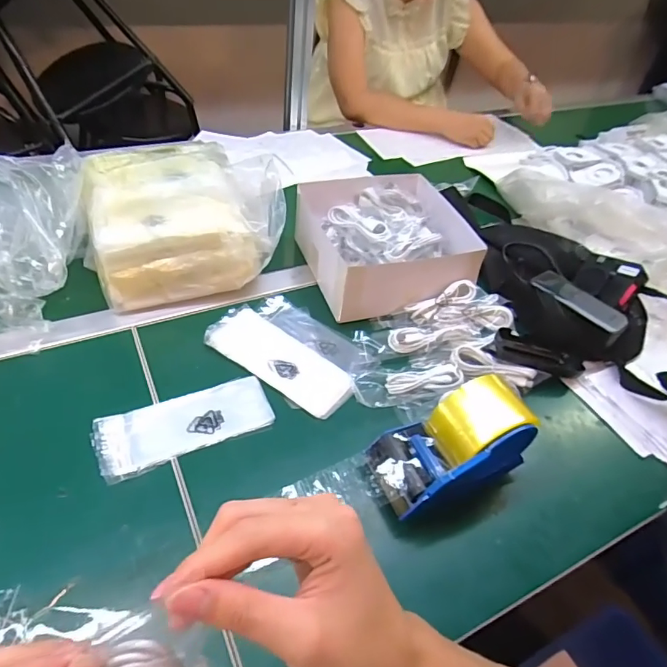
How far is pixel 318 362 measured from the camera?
573 millimetres

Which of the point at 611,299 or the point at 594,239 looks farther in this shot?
the point at 594,239

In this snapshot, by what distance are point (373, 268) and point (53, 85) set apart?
57.67 inches

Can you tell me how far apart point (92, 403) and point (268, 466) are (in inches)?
7.91

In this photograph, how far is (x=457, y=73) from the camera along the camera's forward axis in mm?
1427

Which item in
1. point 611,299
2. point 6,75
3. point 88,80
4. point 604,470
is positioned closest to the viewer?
point 604,470

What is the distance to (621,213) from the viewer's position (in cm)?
78.4

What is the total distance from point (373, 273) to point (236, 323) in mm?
182

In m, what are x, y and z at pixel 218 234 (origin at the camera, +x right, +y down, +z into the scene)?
(-0.135, -0.117, 0.573)

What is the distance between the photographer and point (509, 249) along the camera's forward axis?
728 mm

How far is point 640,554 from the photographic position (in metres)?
1.135

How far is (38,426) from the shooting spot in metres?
0.493

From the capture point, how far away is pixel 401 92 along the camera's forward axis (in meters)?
1.310

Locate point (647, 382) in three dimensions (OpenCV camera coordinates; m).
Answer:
(0.378, 0.059, 0.583)

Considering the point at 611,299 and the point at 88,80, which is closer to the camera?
the point at 611,299

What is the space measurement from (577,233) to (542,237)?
0.319 feet

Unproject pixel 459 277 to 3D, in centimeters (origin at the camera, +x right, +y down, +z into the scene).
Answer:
(16.7, -7.5, 64.6)

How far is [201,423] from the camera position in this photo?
0.510 metres

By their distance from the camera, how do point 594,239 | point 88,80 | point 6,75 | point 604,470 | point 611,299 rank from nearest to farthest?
point 604,470
point 611,299
point 594,239
point 6,75
point 88,80

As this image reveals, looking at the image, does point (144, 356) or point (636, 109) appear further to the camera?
point (636, 109)

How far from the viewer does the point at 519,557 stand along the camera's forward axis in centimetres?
43.9

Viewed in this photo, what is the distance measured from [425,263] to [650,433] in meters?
0.325

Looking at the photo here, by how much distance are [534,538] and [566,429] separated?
15.6 cm
